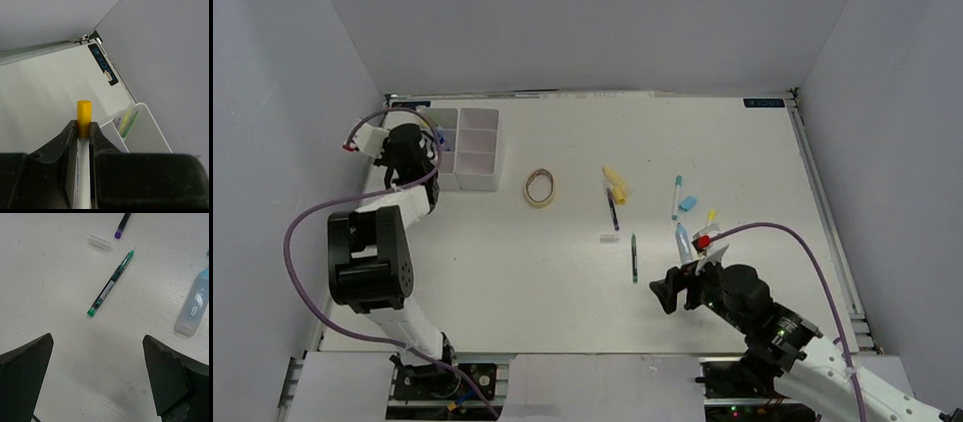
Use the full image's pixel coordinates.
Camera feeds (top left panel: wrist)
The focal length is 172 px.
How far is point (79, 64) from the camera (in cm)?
36.5
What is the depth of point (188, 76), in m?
0.360
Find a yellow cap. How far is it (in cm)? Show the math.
Pixel: (84, 111)
Edge pixels: (84, 100), (84, 138)
Size in the image = 138 - 100 = 38 px
Actual size ≈ 3.1 cm
Depth = focal length · actual size / size in the image = 172 · 3.1 / 38 = 14.0 cm
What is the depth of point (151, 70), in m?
0.406
